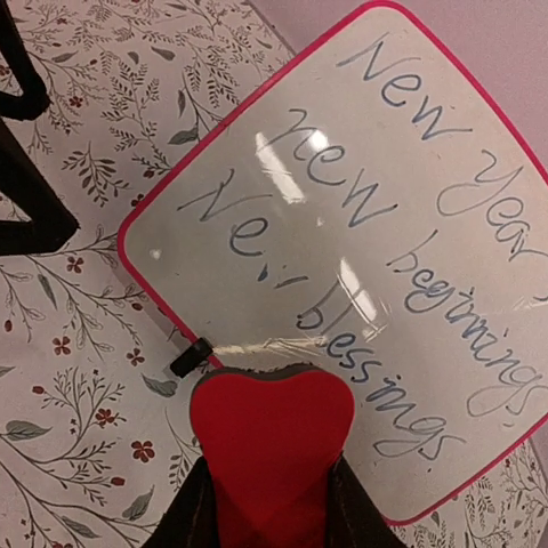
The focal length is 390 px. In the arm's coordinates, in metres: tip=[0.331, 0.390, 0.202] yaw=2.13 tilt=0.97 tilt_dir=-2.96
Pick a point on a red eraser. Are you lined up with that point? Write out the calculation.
Red eraser: pixel (270, 440)
Spot straight below the gripper: (270, 470)
Offset right in the picture ≈ -0.008 m
Offset up in the picture ≈ 0.008 m
Picture right, in the arm's axes = (cos(yaw), sin(yaw)) = (cos(2.13), sin(2.13)) = (-0.531, 0.848)
Picture up, in the arm's axes = (-sin(yaw), cos(yaw)) = (-0.848, -0.531)
Move = offset right × picture right + offset up × picture up = -0.008 × (-0.531, 0.848) + 0.008 × (-0.848, -0.531) = (-0.003, -0.011) m
Goal = tip + move = (0.331, 0.390) + (-0.003, -0.011) = (0.328, 0.379) m
Distance to move = √((-0.003)² + (-0.011)²) = 0.011 m
Lined up (within 0.02 m)? 0.011 < 0.02, so yes
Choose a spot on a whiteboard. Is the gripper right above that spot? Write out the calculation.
Whiteboard: pixel (274, 218)
Spot straight below the gripper: (270, 470)
Offset right in the picture ≈ 0.057 m
Offset up in the picture ≈ 0.145 m
Picture right, in the arm's axes = (cos(yaw), sin(yaw)) = (cos(2.13), sin(2.13)) = (-0.531, 0.848)
Picture up, in the arm's axes = (-sin(yaw), cos(yaw)) = (-0.848, -0.531)
Move = offset right × picture right + offset up × picture up = 0.057 × (-0.531, 0.848) + 0.145 × (-0.848, -0.531) = (-0.153, -0.029) m
Goal = tip + move = (0.331, 0.390) + (-0.153, -0.029) = (0.178, 0.361) m
Distance to move = √((-0.153)² + (-0.029)²) = 0.156 m
Lined up (within 0.02 m)? 0.156 ≥ 0.02, so no
